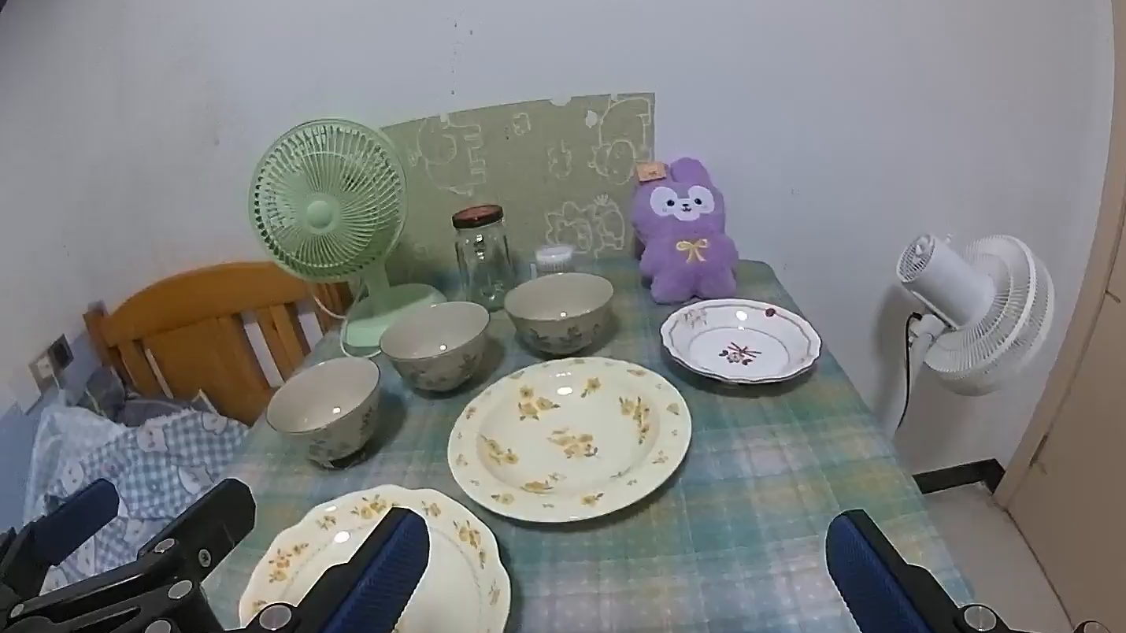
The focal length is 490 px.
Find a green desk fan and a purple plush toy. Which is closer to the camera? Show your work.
Green desk fan: pixel (330, 185), depth ≈ 44.9 cm
Purple plush toy: pixel (679, 213), depth ≈ 63.0 cm
Depths: 44.9 < 63.0
Closer: green desk fan
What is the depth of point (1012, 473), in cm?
105.9
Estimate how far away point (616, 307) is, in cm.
65.1
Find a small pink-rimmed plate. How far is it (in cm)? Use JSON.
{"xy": [728, 338], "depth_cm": 55.8}
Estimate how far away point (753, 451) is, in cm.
41.1
